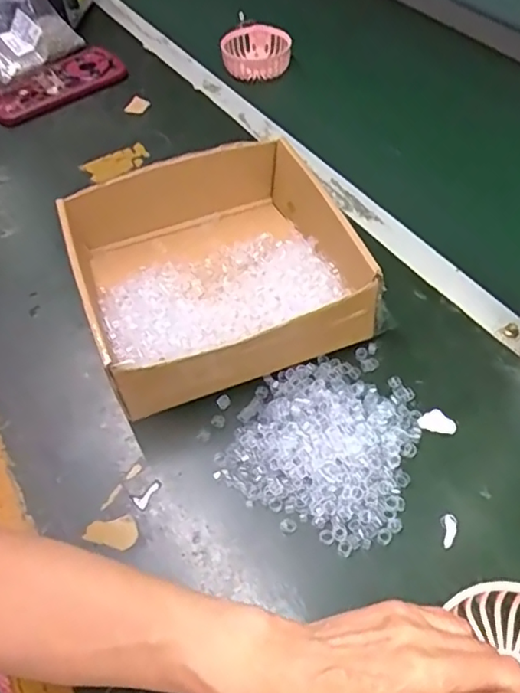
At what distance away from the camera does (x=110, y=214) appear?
52.0cm

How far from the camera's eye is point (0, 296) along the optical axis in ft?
1.71

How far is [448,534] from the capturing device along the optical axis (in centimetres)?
36.8

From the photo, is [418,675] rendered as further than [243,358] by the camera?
No

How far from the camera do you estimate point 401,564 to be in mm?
361

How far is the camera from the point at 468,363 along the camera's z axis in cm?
44.5

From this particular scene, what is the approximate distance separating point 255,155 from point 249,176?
0.02 metres

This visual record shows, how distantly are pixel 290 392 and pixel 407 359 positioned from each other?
0.318ft

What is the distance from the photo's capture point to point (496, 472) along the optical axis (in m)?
0.39

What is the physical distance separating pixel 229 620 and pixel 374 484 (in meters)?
0.13

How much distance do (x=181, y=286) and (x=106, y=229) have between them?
3.92 inches

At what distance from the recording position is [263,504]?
38.5 centimetres

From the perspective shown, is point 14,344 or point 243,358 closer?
point 243,358

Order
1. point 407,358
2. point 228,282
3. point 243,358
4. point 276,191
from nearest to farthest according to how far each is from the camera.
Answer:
point 243,358, point 407,358, point 228,282, point 276,191

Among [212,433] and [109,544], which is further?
[212,433]

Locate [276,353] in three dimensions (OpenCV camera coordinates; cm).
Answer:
(1.2, 0.5, 42.3)

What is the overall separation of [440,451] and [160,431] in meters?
0.20

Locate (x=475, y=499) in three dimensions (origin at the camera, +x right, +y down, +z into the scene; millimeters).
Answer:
(141, 100, 382)

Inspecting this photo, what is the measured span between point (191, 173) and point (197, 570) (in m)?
0.33

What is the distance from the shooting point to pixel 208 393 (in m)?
0.43

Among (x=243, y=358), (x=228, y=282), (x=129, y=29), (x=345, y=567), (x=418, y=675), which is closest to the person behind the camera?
(x=418, y=675)

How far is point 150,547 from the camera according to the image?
0.37 m

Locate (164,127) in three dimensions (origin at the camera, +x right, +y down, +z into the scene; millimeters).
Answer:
(-109, -250, 677)
